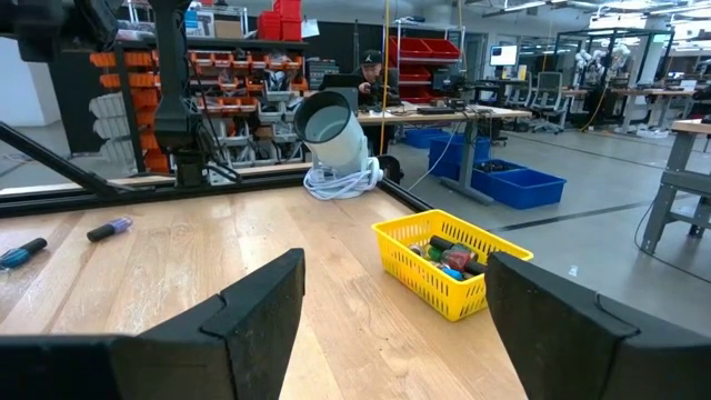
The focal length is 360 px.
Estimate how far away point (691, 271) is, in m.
1.958
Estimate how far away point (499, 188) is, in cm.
291.3
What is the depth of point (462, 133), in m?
3.210
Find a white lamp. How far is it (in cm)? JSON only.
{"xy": [344, 173], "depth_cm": 69.9}
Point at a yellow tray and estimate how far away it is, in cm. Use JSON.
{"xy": [458, 298], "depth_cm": 34.2}
